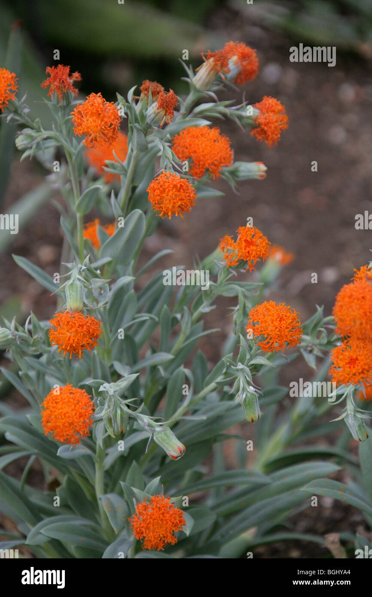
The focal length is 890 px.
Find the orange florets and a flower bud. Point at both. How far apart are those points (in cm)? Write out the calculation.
Orange florets: at (67, 414), depth: about 40.8 cm
Flower bud: at (74, 296), depth: about 40.8 cm
Difference across the image: about 5.5 cm
Depth difference = 40.8 - 40.8 = 0.0 cm
Straight-line distance = sqrt(difference across the image^2 + depth difference^2) = sqrt(5.5^2 + 0.0^2) = 5.5 cm
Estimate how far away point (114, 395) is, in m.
0.413
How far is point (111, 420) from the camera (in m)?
0.417
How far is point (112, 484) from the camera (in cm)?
50.4
